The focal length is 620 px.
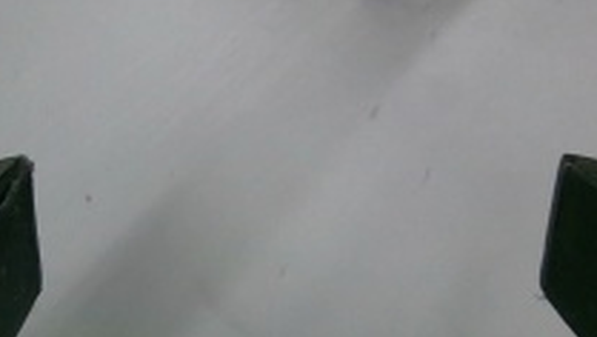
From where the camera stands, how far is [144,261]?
0.472 ft

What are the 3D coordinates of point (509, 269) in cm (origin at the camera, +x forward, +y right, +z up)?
(17.3, 5.6, -2.7)

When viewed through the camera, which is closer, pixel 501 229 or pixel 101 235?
pixel 101 235

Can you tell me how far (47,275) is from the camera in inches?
5.33

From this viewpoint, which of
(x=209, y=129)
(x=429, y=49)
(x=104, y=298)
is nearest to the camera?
(x=104, y=298)

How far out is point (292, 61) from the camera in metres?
0.176

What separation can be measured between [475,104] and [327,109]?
1.86 inches

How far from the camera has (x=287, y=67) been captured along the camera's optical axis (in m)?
0.174

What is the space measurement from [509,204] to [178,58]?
0.101 m

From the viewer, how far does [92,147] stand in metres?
0.149

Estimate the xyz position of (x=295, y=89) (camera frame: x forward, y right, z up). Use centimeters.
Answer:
(17.3, -0.1, 2.2)

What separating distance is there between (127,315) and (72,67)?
0.065 metres

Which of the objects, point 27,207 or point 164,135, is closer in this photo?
point 27,207

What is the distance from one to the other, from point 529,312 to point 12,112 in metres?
0.142

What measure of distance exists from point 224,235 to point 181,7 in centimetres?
6.6

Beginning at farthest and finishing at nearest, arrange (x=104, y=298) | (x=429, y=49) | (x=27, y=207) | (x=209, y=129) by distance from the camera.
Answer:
(x=429, y=49), (x=209, y=129), (x=104, y=298), (x=27, y=207)

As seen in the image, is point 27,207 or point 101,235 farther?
point 101,235

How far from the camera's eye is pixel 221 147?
16.0cm

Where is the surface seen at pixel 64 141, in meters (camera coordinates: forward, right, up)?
(0.147, -0.058, 0.007)

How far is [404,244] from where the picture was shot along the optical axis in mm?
166

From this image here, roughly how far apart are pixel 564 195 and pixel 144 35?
0.371 feet

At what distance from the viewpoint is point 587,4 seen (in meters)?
0.219

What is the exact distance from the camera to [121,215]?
0.478 ft
